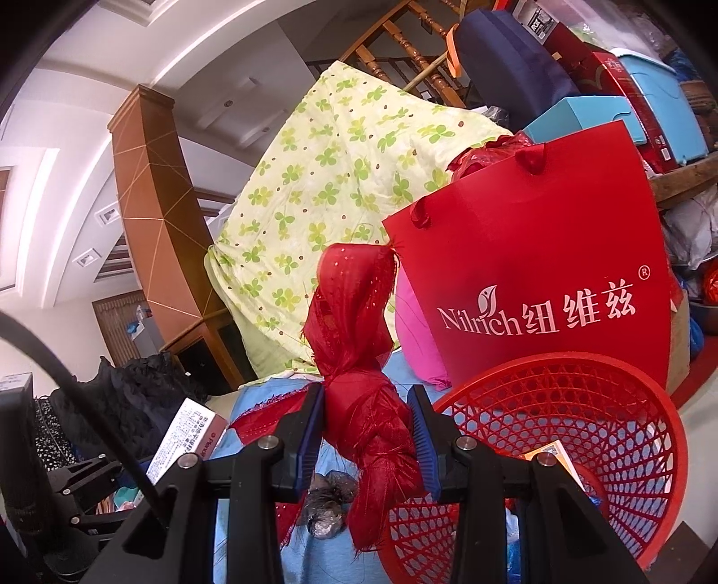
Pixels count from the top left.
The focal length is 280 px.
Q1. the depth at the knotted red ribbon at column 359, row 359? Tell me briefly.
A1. The knotted red ribbon at column 359, row 359 sits 11.4 centimeters from the camera.

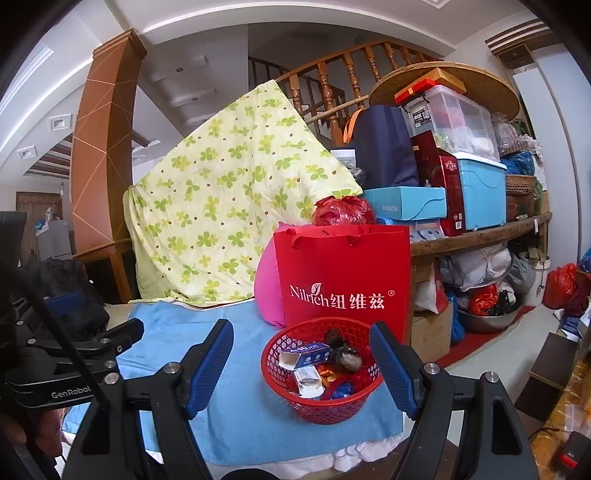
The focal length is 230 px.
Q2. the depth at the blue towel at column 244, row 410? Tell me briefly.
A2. The blue towel at column 244, row 410 sits 39.6 centimeters from the camera.

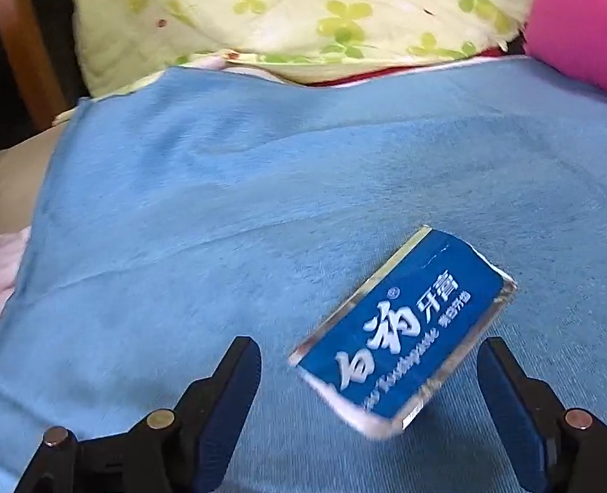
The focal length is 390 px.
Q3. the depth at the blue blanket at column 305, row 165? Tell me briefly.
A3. The blue blanket at column 305, row 165 sits 32.4 centimeters from the camera.

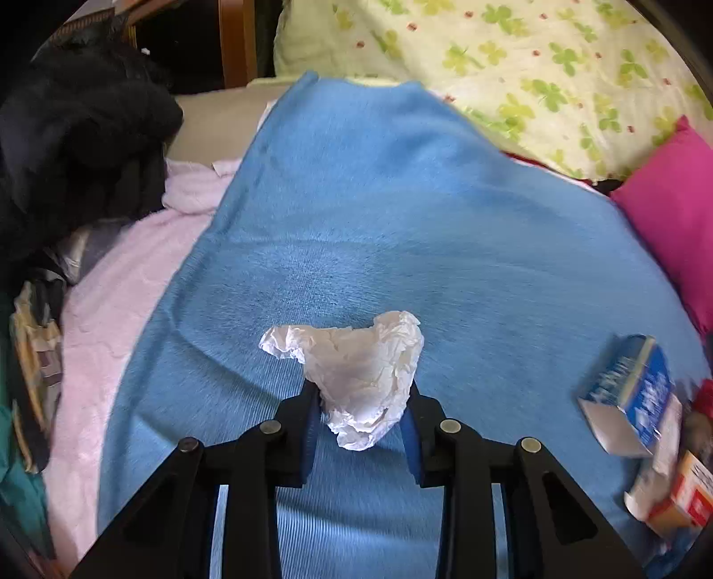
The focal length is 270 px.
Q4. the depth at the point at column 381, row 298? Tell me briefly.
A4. The point at column 381, row 298 sits 16.9 centimeters from the camera.

